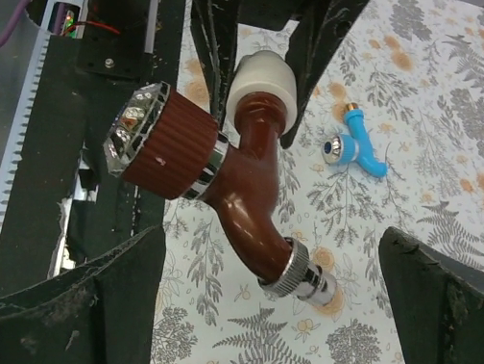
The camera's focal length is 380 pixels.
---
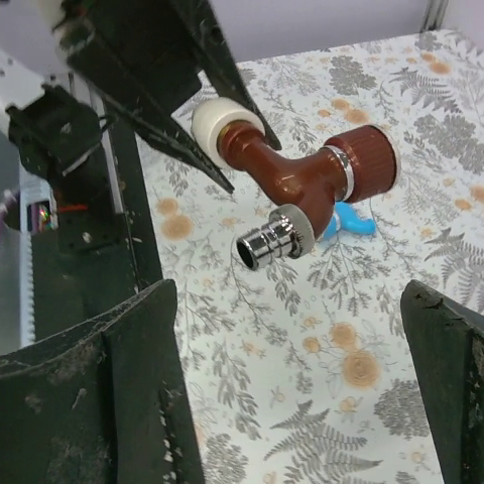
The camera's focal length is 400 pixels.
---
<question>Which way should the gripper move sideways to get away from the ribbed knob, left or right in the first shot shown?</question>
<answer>right</answer>
